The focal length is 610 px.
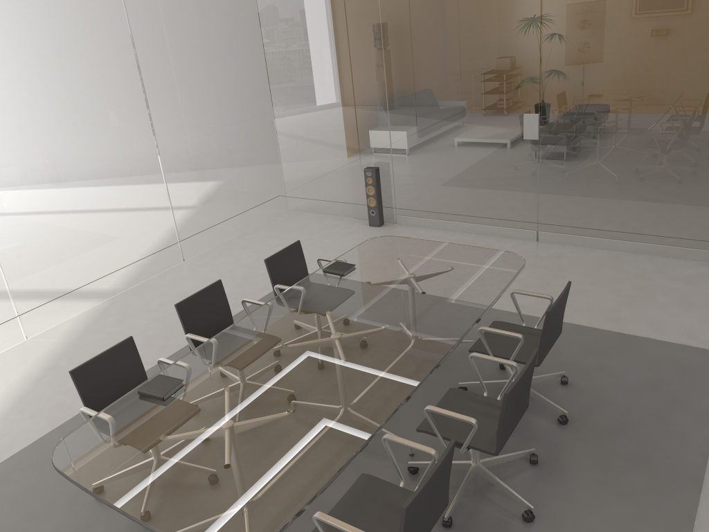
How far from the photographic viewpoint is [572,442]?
360cm

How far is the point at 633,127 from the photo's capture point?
5505mm

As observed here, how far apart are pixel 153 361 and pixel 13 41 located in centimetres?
291

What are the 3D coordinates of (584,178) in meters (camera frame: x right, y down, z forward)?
(2.22, -0.84, 5.92)

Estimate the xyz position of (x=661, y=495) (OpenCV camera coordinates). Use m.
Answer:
(1.59, 1.19, 3.17)

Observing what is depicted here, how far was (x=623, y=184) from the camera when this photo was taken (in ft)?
18.8

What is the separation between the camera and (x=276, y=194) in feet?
26.5

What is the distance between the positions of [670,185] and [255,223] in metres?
4.72

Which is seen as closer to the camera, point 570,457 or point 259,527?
point 259,527

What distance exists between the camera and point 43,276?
5619 mm

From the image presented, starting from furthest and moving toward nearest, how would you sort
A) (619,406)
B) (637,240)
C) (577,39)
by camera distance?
(637,240), (577,39), (619,406)

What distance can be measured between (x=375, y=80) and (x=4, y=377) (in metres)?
4.63

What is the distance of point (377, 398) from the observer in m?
2.99

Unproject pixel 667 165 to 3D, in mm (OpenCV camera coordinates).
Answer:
(2790, -897, 5467)

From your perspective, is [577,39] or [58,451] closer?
[58,451]

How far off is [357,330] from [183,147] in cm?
399

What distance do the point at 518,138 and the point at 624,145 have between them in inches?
39.4

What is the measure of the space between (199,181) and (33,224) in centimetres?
195

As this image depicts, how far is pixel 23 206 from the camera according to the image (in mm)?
5373

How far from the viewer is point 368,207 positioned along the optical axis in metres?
7.30

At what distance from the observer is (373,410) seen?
2903 millimetres

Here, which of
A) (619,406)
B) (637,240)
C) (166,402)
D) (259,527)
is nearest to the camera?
(259,527)

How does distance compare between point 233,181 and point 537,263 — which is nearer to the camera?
point 537,263
